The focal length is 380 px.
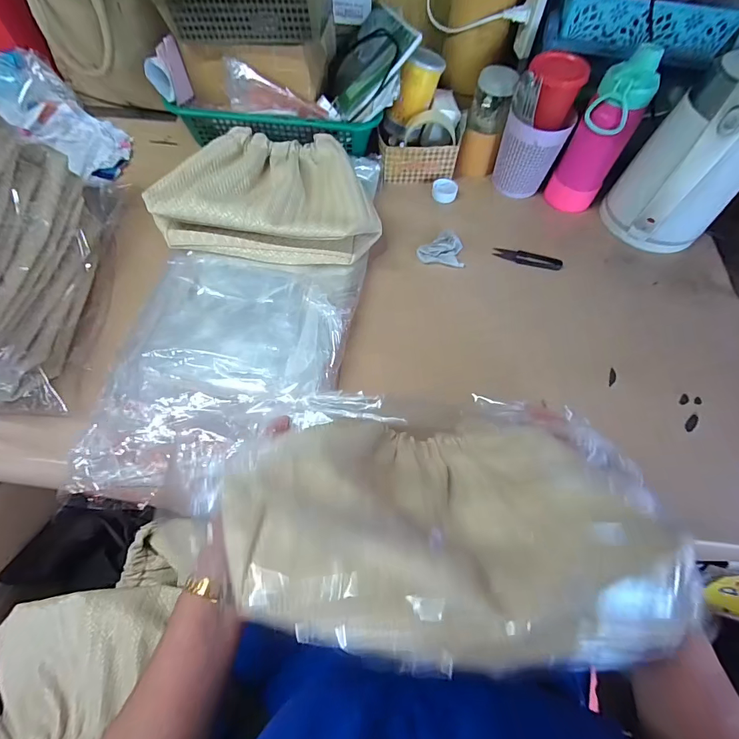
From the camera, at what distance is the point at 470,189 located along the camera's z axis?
2.214 ft

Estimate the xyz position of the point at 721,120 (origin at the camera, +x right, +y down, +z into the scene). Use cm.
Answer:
(40.4, -28.6, 43.2)

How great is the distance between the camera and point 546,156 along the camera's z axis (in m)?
0.599

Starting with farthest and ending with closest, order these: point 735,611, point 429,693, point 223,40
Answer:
point 223,40 > point 735,611 > point 429,693

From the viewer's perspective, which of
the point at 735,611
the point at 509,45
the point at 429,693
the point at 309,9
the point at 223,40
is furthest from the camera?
the point at 509,45

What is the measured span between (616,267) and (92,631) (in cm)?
97.5

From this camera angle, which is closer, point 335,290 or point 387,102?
point 335,290

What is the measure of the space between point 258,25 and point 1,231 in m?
0.433

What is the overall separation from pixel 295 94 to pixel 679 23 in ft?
1.774

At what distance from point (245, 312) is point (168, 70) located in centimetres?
40.8

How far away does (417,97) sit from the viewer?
61.1 centimetres

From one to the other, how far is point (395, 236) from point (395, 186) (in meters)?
0.129

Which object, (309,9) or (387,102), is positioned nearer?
(309,9)

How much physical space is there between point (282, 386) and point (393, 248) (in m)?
0.281

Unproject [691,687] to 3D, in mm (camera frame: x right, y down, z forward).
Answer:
(236, 234, 277)

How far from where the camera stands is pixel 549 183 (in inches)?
25.16

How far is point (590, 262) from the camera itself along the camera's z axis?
60.9 cm

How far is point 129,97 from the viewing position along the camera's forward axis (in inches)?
27.19

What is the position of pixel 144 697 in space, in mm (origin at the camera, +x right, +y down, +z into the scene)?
(-167, 244, 280)

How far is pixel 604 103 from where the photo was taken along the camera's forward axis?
0.512 m

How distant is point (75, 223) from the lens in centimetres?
50.5

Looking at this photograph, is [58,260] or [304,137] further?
[304,137]

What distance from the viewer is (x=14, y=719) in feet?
1.758
